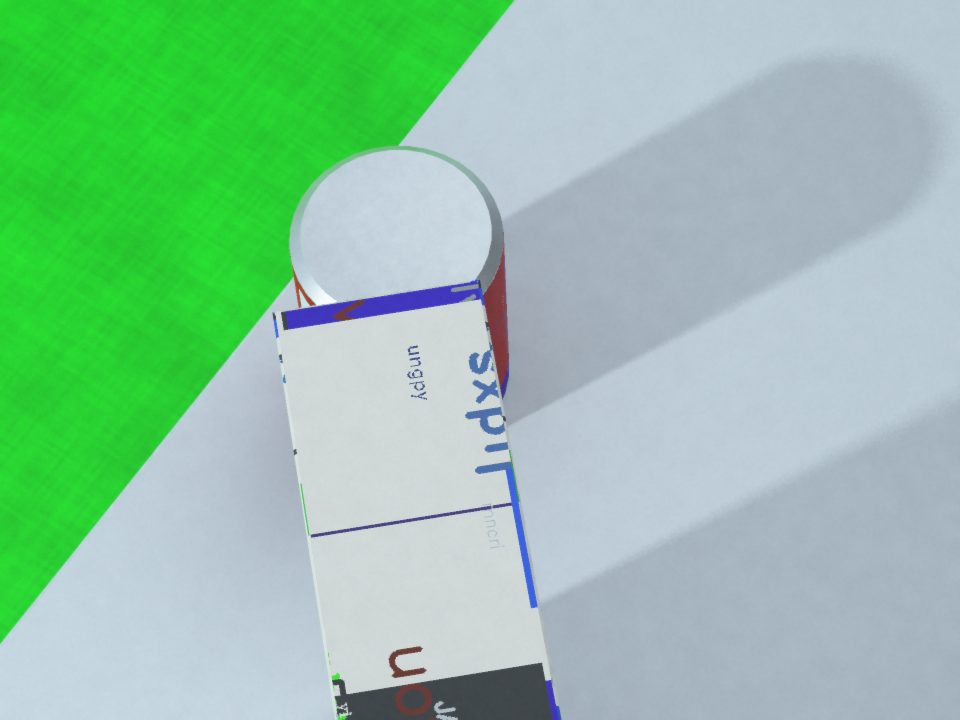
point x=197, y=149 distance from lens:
2.15 m
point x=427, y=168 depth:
1.20 m
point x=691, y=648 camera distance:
1.24 m
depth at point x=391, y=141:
2.15 m
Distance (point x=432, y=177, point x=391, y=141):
0.95 m
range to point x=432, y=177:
1.20 m
